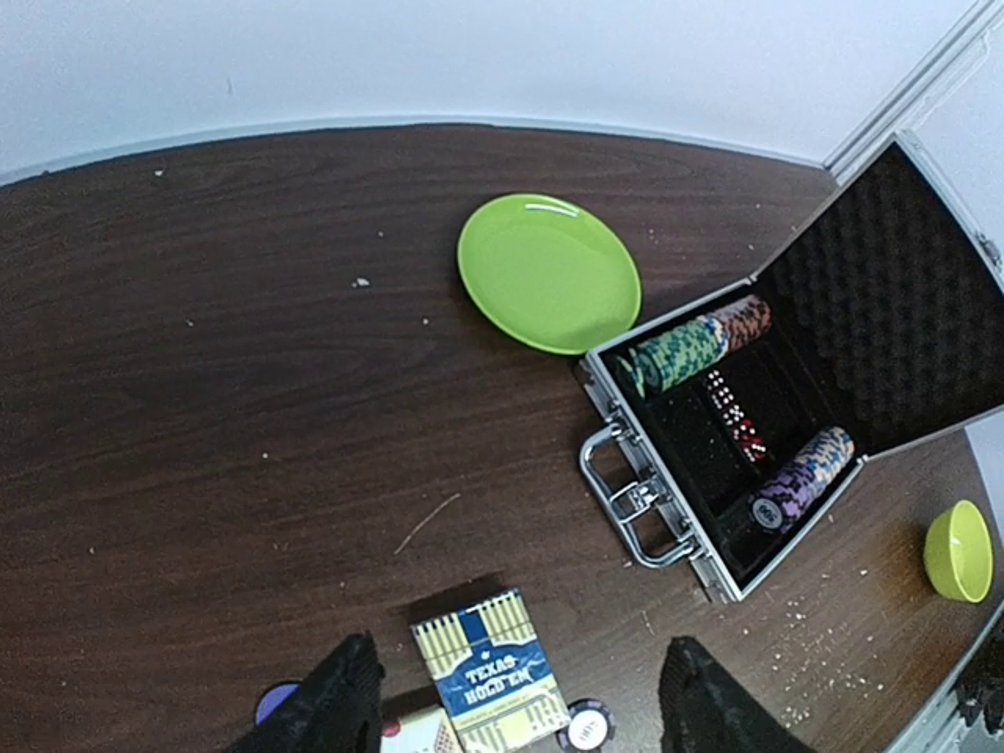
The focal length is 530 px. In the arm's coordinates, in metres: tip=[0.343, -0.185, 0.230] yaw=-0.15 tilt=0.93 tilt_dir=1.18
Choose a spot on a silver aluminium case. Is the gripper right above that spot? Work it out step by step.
Silver aluminium case: at (894, 283)
Going straight down, the gripper lands at: (406, 643)
Offset right in the picture ≈ 0.315 m
Offset up in the picture ≈ 0.228 m
Picture right, in the arm's axes = (cos(yaw), sin(yaw)) = (cos(-0.15), sin(-0.15)) = (0.989, -0.149)
Picture up, in the arm's axes = (-sin(yaw), cos(yaw)) = (0.149, 0.989)
Move = offset right × picture right + offset up × picture up = 0.315 × (0.989, -0.149) + 0.228 × (0.149, 0.989) = (0.346, 0.179) m
Target = tip + move = (0.343, -0.185) + (0.346, 0.179) = (0.689, -0.006) m
Length of the move = √(0.346² + 0.179²) = 0.390 m
Lined up (within 0.02 m)? 0.390 ≥ 0.02, so no
